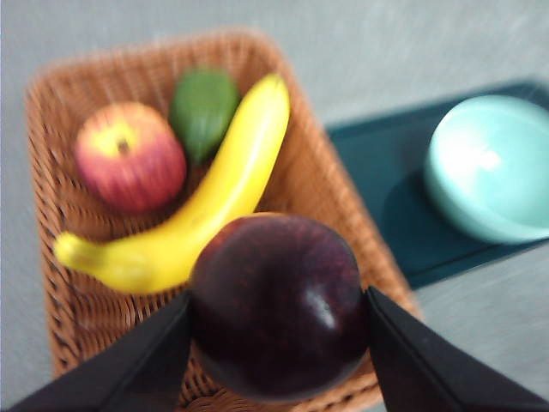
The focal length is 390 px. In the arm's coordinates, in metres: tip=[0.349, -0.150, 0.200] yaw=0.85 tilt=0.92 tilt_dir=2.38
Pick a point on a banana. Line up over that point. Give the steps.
Banana: at (153, 261)
Where the gripper would land: (284, 300)
Offset right in the picture ≈ -0.073 m
Offset up in the picture ≈ 0.057 m
Picture right, in the arm's axes = (cos(yaw), sin(yaw)) = (cos(0.85), sin(0.85)) = (0.660, 0.751)
Picture up, in the arm's axes = (-sin(yaw), cos(yaw)) = (-0.751, 0.660)
Move = offset right * picture right + offset up * picture up = -0.073 * (0.660, 0.751) + 0.057 * (-0.751, 0.660) = (-0.091, -0.017) m
New position = tip + move = (0.349, -0.150) + (-0.091, -0.017) = (0.258, -0.167) m
Length of the move = sqrt((-0.091)^2 + (-0.017)^2) = 0.093 m
Lined up already (within 0.02 m)? 0.093 >= 0.02, so no
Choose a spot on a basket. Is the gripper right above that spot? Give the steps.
Basket: at (88, 317)
Where the gripper would land: (284, 300)
Offset right in the picture ≈ -0.107 m
Offset up in the picture ≈ 0.027 m, ignoring height (the point only appears below the landing spot because of the viewpoint)
Picture right, in the arm's axes = (cos(yaw), sin(yaw)) = (cos(0.85), sin(0.85)) = (0.660, 0.751)
Picture up, in the arm's axes = (-sin(yaw), cos(yaw)) = (-0.751, 0.660)
Move = offset right * picture right + offset up * picture up = -0.107 * (0.660, 0.751) + 0.027 * (-0.751, 0.660) = (-0.091, -0.063) m
New position = tip + move = (0.349, -0.150) + (-0.091, -0.063) = (0.258, -0.213) m
Length of the move = sqrt((-0.091)^2 + (-0.063)^2) = 0.111 m
Lined up (within 0.02 m)? 0.111 >= 0.02, so no
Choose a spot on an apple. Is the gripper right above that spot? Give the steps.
Apple: at (129, 154)
Where the gripper would land: (284, 300)
Offset right in the picture ≈ -0.095 m
Offset up in the picture ≈ 0.124 m
Picture right, in the arm's axes = (cos(yaw), sin(yaw)) = (cos(0.85), sin(0.85)) = (0.660, 0.751)
Picture up, in the arm's axes = (-sin(yaw), cos(yaw)) = (-0.751, 0.660)
Move = offset right * picture right + offset up * picture up = -0.095 * (0.660, 0.751) + 0.124 * (-0.751, 0.660) = (-0.156, 0.010) m
New position = tip + move = (0.349, -0.150) + (-0.156, 0.010) = (0.193, -0.140) m
Length of the move = sqrt((-0.156)^2 + 0.010^2) = 0.156 m
Lined up (within 0.02 m)? 0.156 >= 0.02, so no
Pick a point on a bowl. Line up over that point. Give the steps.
Bowl: at (486, 163)
Where the gripper would land: (284, 300)
Offset right in the picture ≈ 0.197 m
Offset up in the picture ≈ 0.184 m
Picture right, in the arm's axes = (cos(yaw), sin(yaw)) = (cos(0.85), sin(0.85)) = (0.660, 0.751)
Picture up, in the arm's axes = (-sin(yaw), cos(yaw)) = (-0.751, 0.660)
Move = offset right * picture right + offset up * picture up = 0.197 * (0.660, 0.751) + 0.184 * (-0.751, 0.660) = (-0.008, 0.269) m
New position = tip + move = (0.349, -0.150) + (-0.008, 0.269) = (0.341, 0.119) m
Length of the move = sqrt((-0.008)^2 + 0.269^2) = 0.269 m
Lined up already (within 0.02 m)? 0.269 >= 0.02, so no
